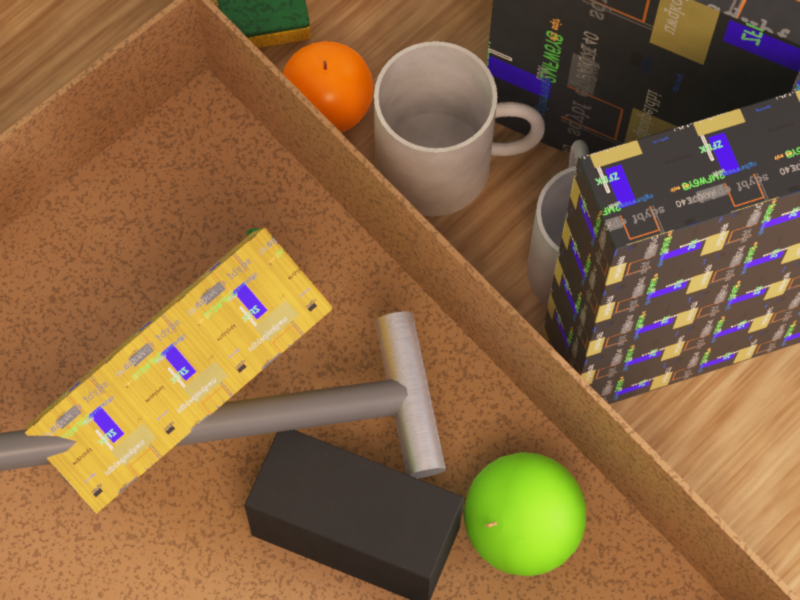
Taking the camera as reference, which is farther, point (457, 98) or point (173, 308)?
point (457, 98)

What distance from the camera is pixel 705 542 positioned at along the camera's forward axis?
1.365 meters

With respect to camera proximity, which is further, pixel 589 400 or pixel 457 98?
pixel 457 98

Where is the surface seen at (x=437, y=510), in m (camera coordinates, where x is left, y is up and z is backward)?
(-0.025, -0.139, -1.354)

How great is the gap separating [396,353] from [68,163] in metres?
0.303

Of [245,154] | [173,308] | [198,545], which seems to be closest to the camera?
[173,308]

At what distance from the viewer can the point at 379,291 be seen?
1498mm

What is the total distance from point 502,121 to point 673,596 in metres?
0.377

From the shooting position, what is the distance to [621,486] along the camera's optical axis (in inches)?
56.41

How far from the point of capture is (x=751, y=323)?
4.593 feet

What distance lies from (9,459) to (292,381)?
0.245 metres

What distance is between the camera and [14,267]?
150.3cm

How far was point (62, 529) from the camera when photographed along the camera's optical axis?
1.434m

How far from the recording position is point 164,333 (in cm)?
132.3

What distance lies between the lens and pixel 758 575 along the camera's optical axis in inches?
52.02

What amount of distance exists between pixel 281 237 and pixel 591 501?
0.980 feet

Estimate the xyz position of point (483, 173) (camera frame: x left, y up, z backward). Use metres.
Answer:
(-0.061, 0.092, -1.500)
